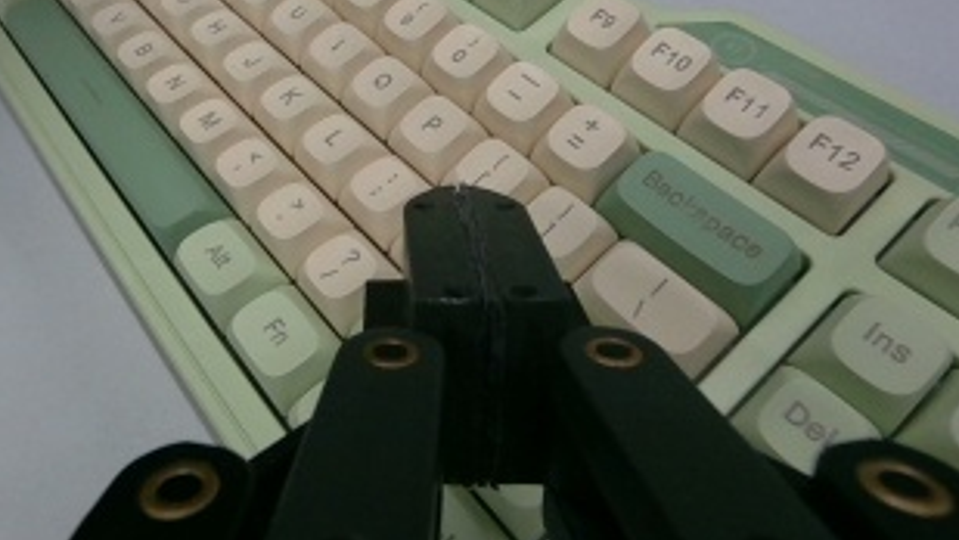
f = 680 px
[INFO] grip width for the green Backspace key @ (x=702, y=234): 0.7 in.
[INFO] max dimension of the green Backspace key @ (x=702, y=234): 1.4 in.
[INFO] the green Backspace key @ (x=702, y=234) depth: 5.0 in.
